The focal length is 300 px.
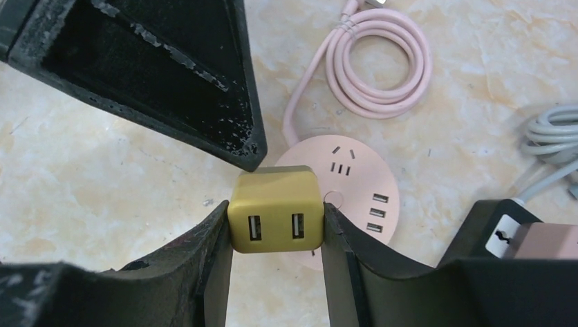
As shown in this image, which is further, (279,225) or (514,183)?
(514,183)

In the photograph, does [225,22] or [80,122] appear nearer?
[225,22]

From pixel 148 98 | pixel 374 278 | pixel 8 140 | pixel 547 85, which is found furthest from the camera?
pixel 547 85

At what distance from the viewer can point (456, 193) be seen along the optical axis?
272 millimetres

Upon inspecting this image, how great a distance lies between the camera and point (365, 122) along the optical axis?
27.9cm

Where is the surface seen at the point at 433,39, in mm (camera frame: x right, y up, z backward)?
(144, 125, -298)

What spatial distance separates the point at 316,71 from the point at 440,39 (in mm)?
132

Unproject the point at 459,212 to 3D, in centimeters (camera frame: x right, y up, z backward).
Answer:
(15.5, -4.5, -26.9)

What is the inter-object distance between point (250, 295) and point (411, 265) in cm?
20.4

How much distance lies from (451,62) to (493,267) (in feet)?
1.03

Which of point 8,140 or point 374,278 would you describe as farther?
point 8,140

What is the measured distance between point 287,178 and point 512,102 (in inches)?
10.85

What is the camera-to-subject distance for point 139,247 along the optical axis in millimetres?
248

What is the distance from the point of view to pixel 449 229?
26.6 cm

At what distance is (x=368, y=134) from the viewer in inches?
10.89

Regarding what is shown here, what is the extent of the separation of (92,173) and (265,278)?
6.83 inches

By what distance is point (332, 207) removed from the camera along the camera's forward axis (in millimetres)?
133

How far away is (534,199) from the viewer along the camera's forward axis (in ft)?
0.90

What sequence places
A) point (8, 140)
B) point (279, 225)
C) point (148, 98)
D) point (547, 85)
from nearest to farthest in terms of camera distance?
point (148, 98) → point (279, 225) → point (8, 140) → point (547, 85)

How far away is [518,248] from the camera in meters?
0.23

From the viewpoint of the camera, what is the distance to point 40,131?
0.850ft

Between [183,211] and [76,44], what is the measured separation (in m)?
0.20

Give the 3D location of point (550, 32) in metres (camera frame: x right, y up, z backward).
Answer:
(0.272, 0.136, -0.308)
